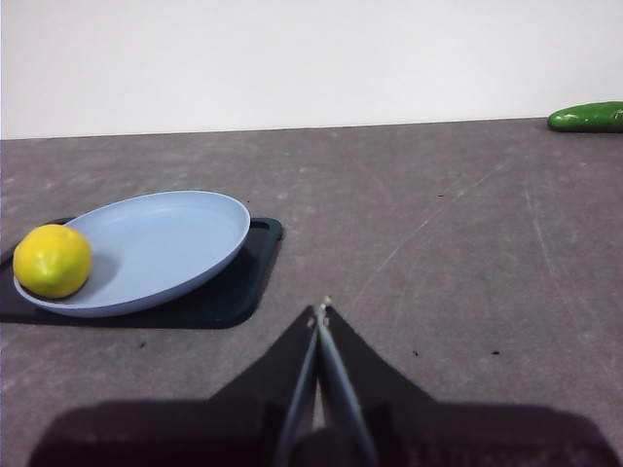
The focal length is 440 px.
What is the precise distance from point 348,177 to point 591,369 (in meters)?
0.358

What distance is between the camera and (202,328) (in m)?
0.336

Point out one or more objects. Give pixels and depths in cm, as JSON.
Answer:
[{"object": "lemon", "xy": [52, 259], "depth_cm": 33.8}, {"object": "plate", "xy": [166, 244], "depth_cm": 42.6}, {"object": "green cucumber", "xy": [586, 117], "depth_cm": 64.8}]

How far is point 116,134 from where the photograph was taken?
79.9 cm

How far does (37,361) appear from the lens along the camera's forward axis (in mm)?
318

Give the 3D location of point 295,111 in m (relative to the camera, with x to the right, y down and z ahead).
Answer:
(-0.041, -0.209, 0.759)

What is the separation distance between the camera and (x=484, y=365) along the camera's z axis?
0.288 m

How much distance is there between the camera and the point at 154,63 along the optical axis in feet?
2.412

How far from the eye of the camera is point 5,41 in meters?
0.729

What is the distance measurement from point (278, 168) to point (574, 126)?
44.5cm

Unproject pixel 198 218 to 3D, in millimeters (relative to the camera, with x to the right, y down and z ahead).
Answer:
(-127, -14, 460)

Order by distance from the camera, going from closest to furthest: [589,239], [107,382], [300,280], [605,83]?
[107,382] < [300,280] < [589,239] < [605,83]

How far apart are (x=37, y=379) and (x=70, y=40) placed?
63.3 centimetres

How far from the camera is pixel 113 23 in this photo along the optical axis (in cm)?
71.0

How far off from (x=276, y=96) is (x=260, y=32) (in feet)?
0.332

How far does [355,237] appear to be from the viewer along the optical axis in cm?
43.8

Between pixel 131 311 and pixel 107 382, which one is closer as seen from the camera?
pixel 107 382

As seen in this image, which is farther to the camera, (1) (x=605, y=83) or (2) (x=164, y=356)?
(1) (x=605, y=83)
